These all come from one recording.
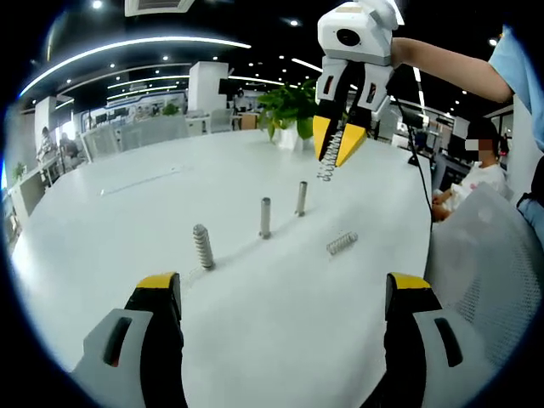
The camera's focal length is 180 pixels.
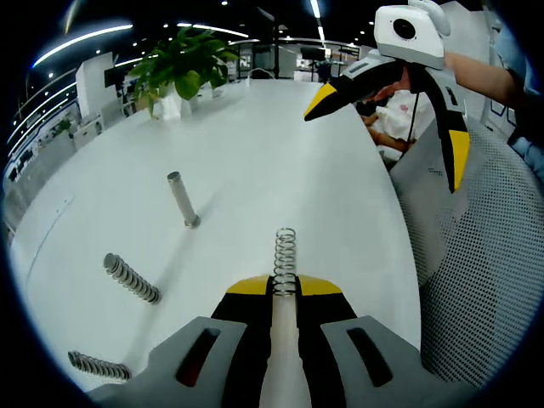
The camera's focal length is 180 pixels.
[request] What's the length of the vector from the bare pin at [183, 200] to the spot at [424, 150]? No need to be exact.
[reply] Around 30 cm
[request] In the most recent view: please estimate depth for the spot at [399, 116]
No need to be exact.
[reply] Around 68 cm
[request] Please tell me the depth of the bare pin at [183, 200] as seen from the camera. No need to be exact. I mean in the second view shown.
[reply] Around 15 cm
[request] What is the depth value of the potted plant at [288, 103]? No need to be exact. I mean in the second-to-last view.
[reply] Around 60 cm
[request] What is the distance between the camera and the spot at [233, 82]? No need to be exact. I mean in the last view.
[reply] Around 122 cm
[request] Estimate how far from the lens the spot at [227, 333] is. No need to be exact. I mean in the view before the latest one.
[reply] Around 12 cm
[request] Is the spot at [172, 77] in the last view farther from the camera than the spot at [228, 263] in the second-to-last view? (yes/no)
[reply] Yes
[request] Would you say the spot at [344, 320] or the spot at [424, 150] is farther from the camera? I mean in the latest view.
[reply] The spot at [424, 150]
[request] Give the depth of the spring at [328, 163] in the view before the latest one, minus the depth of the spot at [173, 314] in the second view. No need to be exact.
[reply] 9 cm
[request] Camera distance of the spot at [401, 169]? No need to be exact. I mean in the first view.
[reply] Around 67 cm
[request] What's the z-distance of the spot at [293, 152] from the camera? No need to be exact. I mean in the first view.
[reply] Around 70 cm
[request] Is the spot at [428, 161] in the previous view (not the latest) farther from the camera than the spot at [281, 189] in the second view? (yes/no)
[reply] Yes
